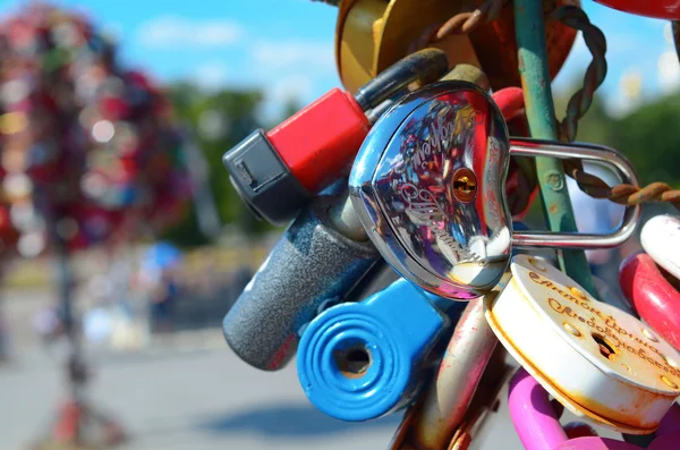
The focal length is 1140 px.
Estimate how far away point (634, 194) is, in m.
0.377
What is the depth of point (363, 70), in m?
0.432
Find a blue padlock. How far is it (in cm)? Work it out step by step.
Location: (370, 351)
Opposite edges: (308, 398), (451, 302)
Size in the image = √((451 − 308)² + (398 − 302)²) = 172 px
True size ≈ 5.8 cm
Distance = focal length × true size ÷ size in the image = 1140 × 5.8 ÷ 172 = 38.4 cm
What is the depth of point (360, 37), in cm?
42.5
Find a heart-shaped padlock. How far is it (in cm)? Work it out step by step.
Location: (456, 189)
Opposite edges: (354, 167), (635, 226)
Size in the image = √((635 − 354)² + (226 − 167)²) = 287 px
True size ≈ 8.8 cm
Distance = focal length × true size ÷ size in the image = 1140 × 8.8 ÷ 287 = 35.0 cm
